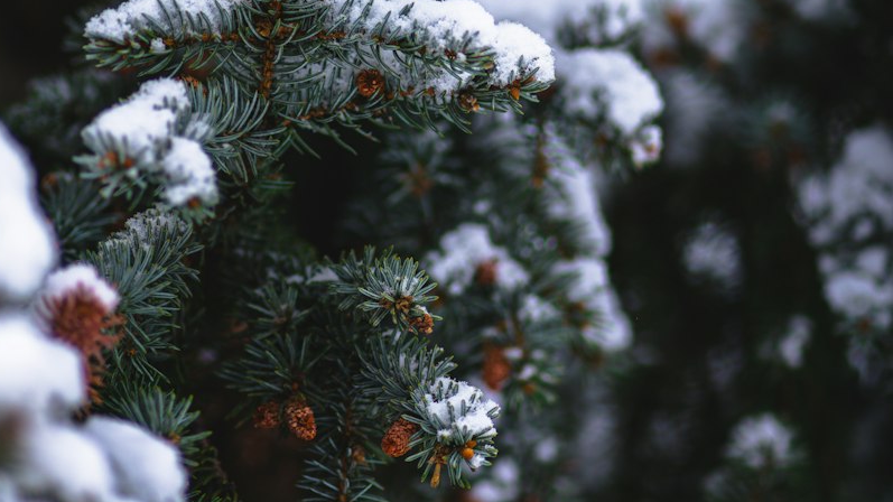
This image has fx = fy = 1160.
[request] What's the z-distance of the snow-covered pine branch at [316, 15] from the camera?
[reply] 57.5 centimetres.
